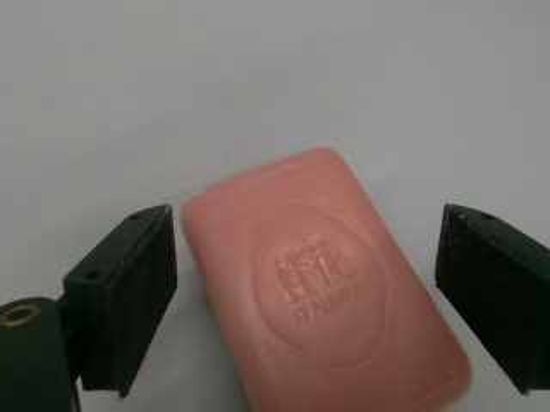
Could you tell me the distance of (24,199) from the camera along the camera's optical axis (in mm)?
132

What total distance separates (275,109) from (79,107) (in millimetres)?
81

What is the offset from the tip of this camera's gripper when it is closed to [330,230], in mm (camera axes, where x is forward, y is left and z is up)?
(-13, -7, 1)

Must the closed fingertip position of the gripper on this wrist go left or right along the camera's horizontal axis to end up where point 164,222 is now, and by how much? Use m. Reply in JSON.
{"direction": "left", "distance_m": 0.035}

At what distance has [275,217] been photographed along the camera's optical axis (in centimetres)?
10.2

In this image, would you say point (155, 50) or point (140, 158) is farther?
point (155, 50)

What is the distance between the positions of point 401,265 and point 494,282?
23 mm

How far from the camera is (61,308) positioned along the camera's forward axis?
0.065m

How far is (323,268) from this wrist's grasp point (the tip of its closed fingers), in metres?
0.021

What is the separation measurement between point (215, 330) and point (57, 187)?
7.9cm

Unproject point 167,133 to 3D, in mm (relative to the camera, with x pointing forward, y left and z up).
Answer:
(147, 43, 29)

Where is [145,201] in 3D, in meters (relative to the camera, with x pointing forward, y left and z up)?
(0.133, 0.047, 0.002)

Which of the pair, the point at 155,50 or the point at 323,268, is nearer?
the point at 323,268

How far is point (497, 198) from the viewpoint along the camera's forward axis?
0.140m

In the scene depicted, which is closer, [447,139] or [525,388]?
[525,388]

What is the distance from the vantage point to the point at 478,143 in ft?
0.495

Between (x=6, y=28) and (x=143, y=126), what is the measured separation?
0.092 m

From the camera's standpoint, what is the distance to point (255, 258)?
96 mm

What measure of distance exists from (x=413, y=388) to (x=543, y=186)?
4.11 inches

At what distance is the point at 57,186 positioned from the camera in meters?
0.135

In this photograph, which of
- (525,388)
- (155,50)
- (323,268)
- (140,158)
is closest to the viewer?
(525,388)

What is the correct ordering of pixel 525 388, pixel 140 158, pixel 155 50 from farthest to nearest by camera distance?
pixel 155 50 > pixel 140 158 > pixel 525 388

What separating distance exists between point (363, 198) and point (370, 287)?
2.6 centimetres

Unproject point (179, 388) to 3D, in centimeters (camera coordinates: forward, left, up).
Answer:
(10.7, 2.8, -5.3)

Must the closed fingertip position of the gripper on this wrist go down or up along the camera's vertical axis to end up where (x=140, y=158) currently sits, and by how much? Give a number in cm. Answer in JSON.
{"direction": "up", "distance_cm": 2.6}

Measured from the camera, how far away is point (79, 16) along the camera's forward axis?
0.577 feet

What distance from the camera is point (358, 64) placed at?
16.8 centimetres
